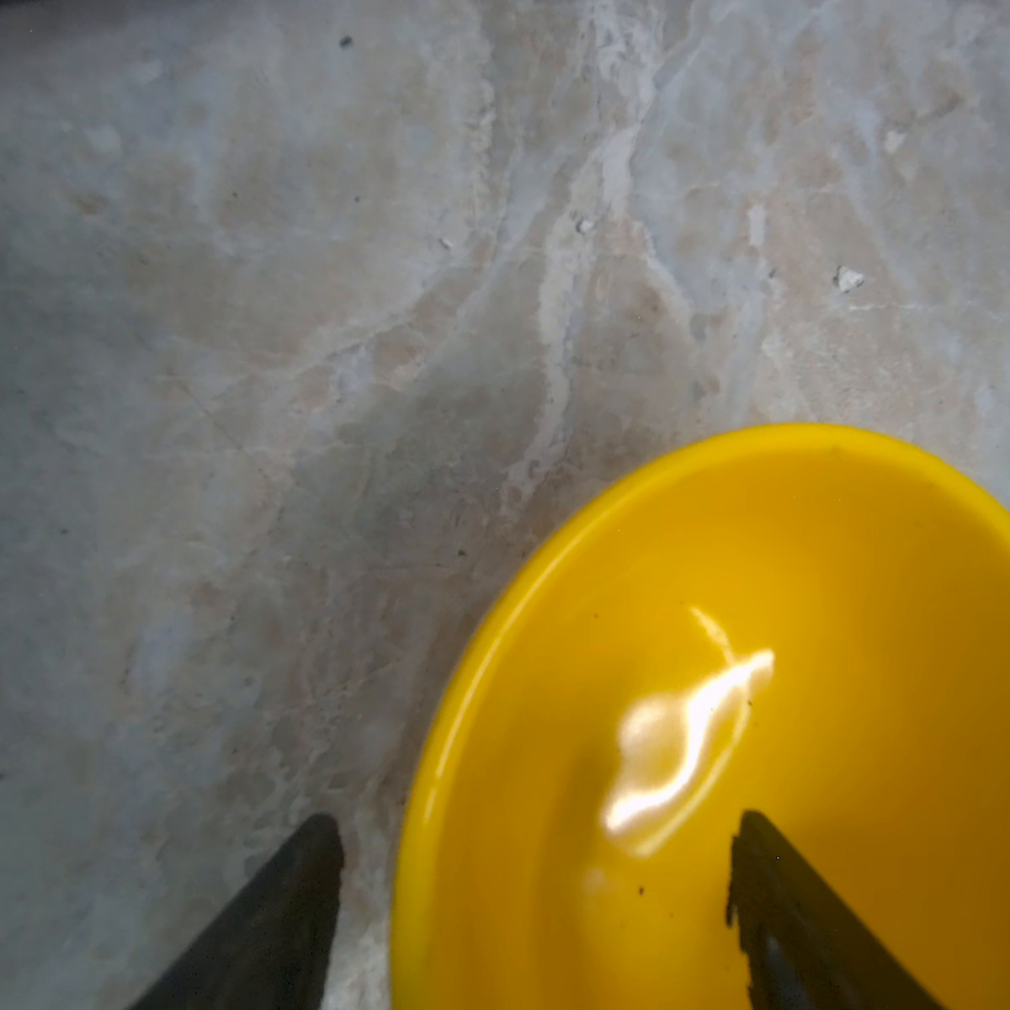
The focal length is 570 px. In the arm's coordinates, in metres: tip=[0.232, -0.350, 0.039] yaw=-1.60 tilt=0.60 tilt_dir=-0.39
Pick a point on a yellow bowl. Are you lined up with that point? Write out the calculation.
Yellow bowl: pixel (794, 636)
Going straight down, the gripper lands at: (500, 782)
Error right in the picture: about 0.055 m
Error up in the picture: about 0.030 m
Picture right, in the arm's axes = (cos(yaw), sin(yaw)) = (cos(-1.60), sin(-1.60)) = (-0.029, -1.000)
Picture up, in the arm's axes = (-sin(yaw), cos(yaw)) = (1.000, -0.029)
Move = error right * picture right + error up * picture up = 0.055 * (-0.029, -1.000) + 0.030 * (1.000, -0.029) = (0.028, -0.056) m
New position = tip + move = (0.232, -0.350) + (0.028, -0.056) = (0.260, -0.406) m
Length of the move = sqrt(0.028^2 + (-0.056)^2) = 0.063 m
Lined up (within 0.02 m)? 0.063 >= 0.02, so no
